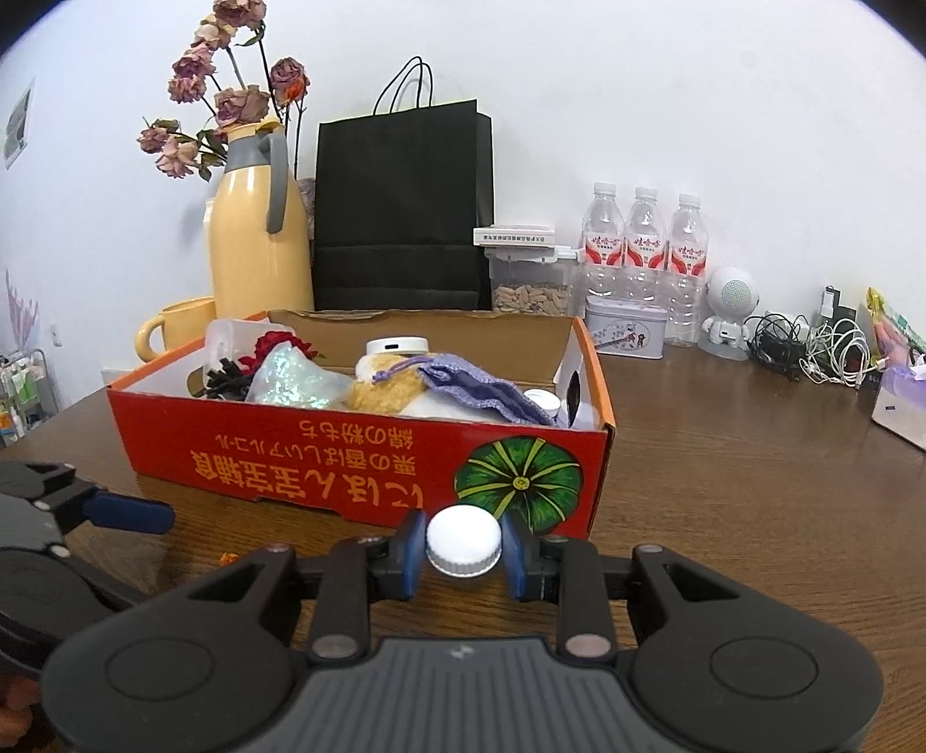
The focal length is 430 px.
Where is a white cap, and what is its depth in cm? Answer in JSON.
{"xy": [406, 346], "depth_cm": 26.0}
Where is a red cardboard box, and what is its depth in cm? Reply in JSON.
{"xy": [364, 466], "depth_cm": 20.7}
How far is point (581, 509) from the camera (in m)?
0.197
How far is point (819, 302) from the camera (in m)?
0.518
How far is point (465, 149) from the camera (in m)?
0.474
